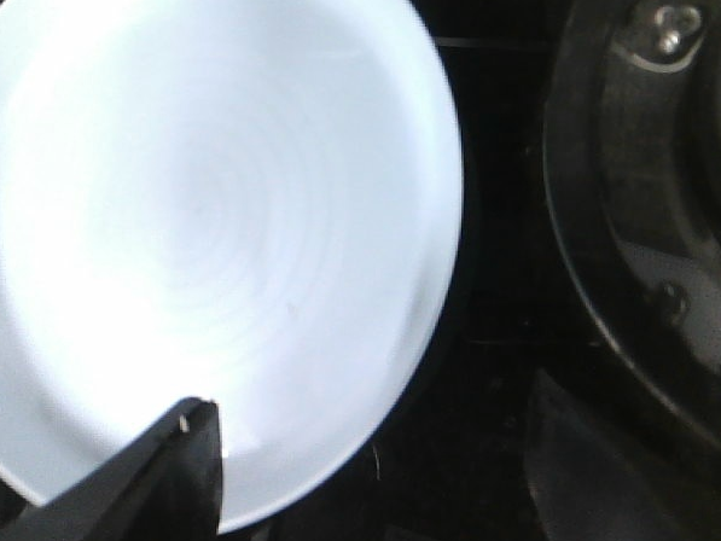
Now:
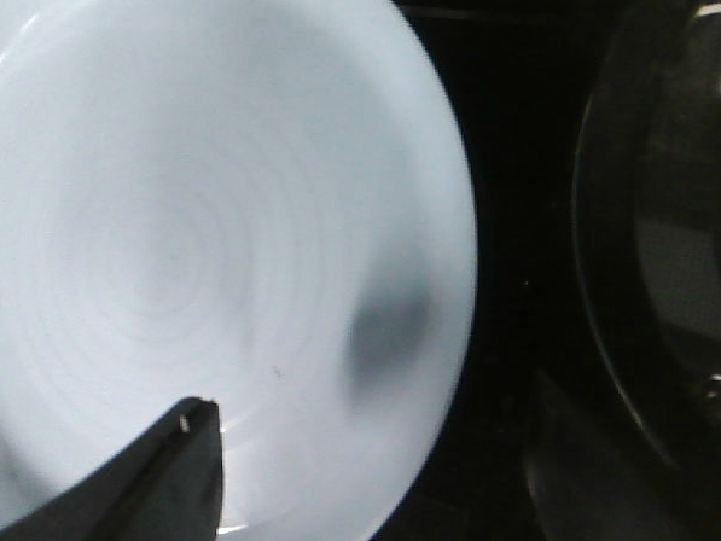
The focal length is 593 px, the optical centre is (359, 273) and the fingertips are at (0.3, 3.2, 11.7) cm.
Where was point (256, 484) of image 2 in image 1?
[269, 408]
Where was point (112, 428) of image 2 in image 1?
[140, 366]
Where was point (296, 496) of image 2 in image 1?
[305, 417]
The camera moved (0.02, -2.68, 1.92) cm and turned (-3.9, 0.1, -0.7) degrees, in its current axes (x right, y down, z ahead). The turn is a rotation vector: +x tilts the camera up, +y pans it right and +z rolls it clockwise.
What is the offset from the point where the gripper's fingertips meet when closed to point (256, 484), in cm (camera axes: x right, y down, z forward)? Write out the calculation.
Match in image 1: (269, 408)
Lens distortion: small
Corrected for the turn = (269, 408) rotated by (3.9, -0.1, 0.7) degrees = (268, 365)
Parallax in y = 365 - 484 = -119 px
Pixels from centre = 365 - 273 = 92 px
Depth = (focal length * move down - pixels from centre * move ahead) / parallax = (593 * (-2.68) - 92 * 1.92) / (-119) = (-1589.24 - 176.64) / (-119) = -1765.88 / (-119) = 14.8 cm
Right of the camera = (x - centre x) * depth / focal length = (256 - 359) * 14.8 / 593 = -2.6 cm
Down from the camera = (y - centre y) * depth / focal length = (484 - 273) * 14.8 / 593 = 5.3 cm
From the fingertips = (right, down, depth) - fingertips = (-2.6, 5.3, 14.8) - (0.3, 3.2, 11.7) = (-2.9, 2.1, 3.1) cm
Would closing now pinch that exact spot? no
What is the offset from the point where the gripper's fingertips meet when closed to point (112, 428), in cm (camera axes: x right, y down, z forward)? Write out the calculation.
Match in image 1: (140, 366)
Lens distortion: small
Corrected for the turn = (140, 366) rotated by (3.9, -0.1, 0.7) degrees = (140, 322)
Parallax in y = 322 - 428 = -106 px
Pixels from centre = 322 - 273 = 49 px
Depth = (focal length * move down - pixels from centre * move ahead) / parallax = (593 * (-2.68) - 49 * 1.92) / (-106) = (-1589.24 - 94.08) / (-106) = -1683.32 / (-106) = 15.9 cm
Right of the camera = (x - centre x) * depth / focal length = (112 - 359) * 15.9 / 593 = -6.6 cm
Down from the camera = (y - centre y) * depth / focal length = (428 - 273) * 15.9 / 593 = 4.2 cm
From the fingertips = (right, down, depth) - fingertips = (-6.6, 4.2, 15.9) - (0.3, 3.2, 11.7) = (-6.9, 1.0, 4.2) cm
Would closing now pinch that exact spot? no
